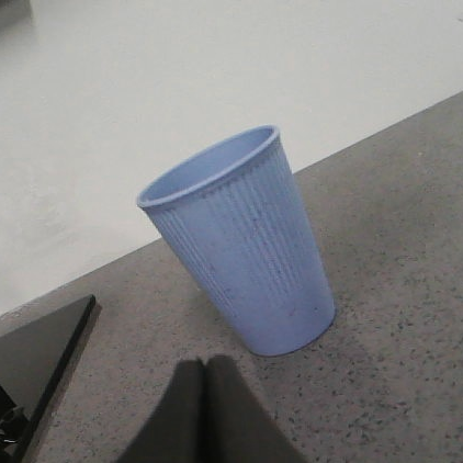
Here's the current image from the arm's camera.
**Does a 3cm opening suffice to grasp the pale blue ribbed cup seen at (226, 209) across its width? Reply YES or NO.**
NO.

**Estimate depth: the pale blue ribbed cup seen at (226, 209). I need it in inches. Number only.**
9.6

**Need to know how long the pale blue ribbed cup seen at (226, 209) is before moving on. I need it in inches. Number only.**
4.9

